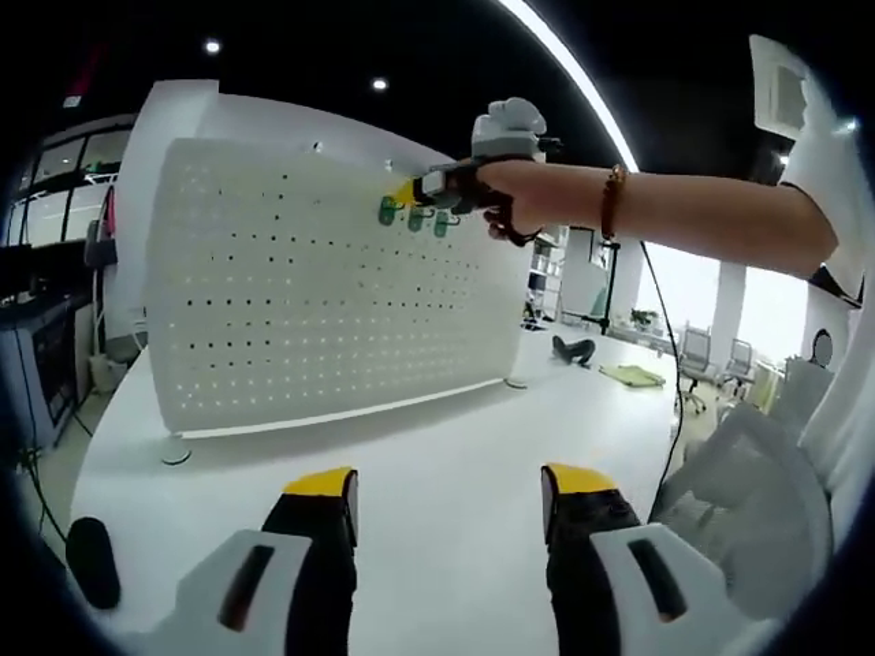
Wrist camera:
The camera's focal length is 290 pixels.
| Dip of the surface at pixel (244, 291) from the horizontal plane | 89 degrees |
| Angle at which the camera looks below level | 11 degrees |
